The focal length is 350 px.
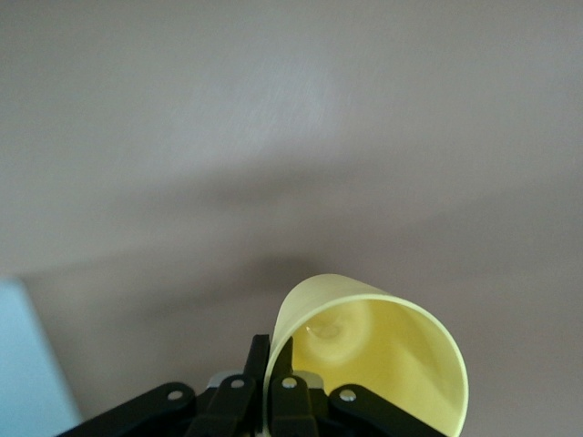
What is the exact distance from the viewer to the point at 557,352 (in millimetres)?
323

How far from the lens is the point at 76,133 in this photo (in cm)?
25.1

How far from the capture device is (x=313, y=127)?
26.3 cm

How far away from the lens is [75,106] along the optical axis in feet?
0.811

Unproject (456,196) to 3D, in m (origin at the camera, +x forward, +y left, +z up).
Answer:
(0.284, -0.131, 0.021)

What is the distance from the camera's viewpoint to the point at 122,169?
0.849ft

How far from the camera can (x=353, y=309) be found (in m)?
0.226

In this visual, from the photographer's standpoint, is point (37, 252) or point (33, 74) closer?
point (33, 74)

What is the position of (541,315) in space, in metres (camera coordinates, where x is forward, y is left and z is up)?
(0.313, -0.221, -0.083)

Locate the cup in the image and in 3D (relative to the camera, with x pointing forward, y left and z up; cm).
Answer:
(383,350), at (20.1, -5.1, -7.4)

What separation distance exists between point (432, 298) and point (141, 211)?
247mm

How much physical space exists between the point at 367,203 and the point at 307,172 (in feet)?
0.176

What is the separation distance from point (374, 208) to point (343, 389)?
0.611 feet

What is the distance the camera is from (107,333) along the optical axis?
0.933 ft

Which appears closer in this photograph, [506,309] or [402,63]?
[402,63]

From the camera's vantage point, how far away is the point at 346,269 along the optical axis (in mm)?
289

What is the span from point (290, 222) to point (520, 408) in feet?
0.937
